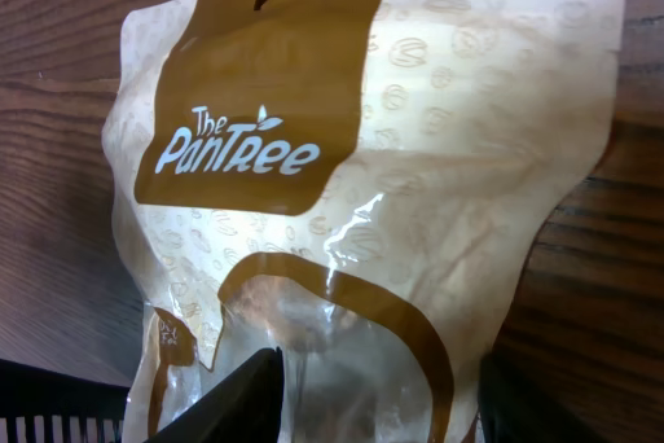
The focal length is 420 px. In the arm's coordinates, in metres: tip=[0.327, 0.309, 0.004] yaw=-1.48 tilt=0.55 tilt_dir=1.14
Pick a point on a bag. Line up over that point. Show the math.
Bag: at (355, 130)
Spot straight below the gripper: (383, 372)
Error right in the picture ≈ -0.003 m
Error up in the picture ≈ 0.054 m
Picture right, in the arm's axes = (cos(yaw), sin(yaw)) = (cos(-1.48), sin(-1.48)) = (0.091, -0.996)
Picture up, in the arm's axes = (-sin(yaw), cos(yaw)) = (0.996, 0.091)
Move = error right · picture right + error up · picture up = -0.003 · (0.091, -0.996) + 0.054 · (0.996, 0.091) = (0.054, 0.008) m
Target = tip + move = (0.327, 0.309) + (0.054, 0.008) = (0.381, 0.317) m
Distance to move = √(0.054² + 0.008²) = 0.055 m
Lined up already (within 0.02 m)? 0.055 ≥ 0.02, so no
